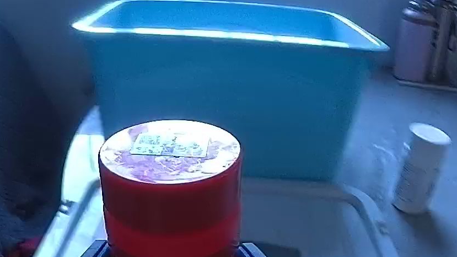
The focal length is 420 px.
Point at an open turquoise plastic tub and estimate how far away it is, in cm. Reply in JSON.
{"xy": [229, 96], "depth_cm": 41.0}
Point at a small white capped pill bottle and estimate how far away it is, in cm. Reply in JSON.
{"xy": [419, 167], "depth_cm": 40.4}
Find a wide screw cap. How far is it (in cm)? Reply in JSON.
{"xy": [170, 200], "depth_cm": 10.9}
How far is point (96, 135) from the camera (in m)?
0.585
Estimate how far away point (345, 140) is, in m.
0.431
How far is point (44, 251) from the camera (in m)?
0.357
